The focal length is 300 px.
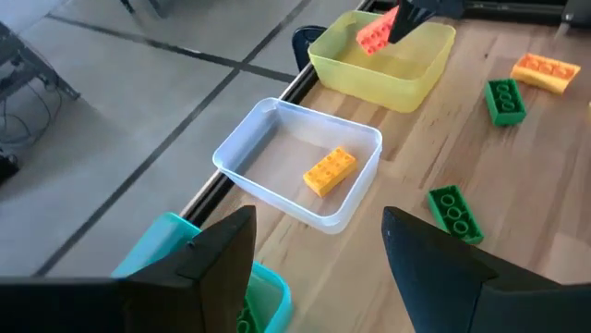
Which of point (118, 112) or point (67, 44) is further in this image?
point (67, 44)

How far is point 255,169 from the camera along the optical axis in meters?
0.439

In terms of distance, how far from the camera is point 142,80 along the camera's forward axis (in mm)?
2426

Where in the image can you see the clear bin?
(242, 147)

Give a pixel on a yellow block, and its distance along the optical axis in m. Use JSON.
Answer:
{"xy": [330, 171], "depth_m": 0.378}

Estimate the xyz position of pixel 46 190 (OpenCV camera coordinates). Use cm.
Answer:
(-163.0, 13.7, 192.1)

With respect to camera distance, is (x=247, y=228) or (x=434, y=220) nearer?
(x=247, y=228)

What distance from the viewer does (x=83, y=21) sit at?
3.466 metres

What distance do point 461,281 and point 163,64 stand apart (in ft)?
9.300

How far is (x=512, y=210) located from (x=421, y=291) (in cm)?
31.3

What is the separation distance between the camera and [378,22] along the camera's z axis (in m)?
0.434

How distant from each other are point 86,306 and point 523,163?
1.407 ft

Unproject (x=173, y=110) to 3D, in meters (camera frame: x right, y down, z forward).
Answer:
(-0.865, -0.406, 2.074)

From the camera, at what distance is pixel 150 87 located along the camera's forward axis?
232.9cm

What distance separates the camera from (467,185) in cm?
35.0

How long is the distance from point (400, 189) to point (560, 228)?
0.523 feet

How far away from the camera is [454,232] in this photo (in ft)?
0.997

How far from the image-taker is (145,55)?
104.46 inches
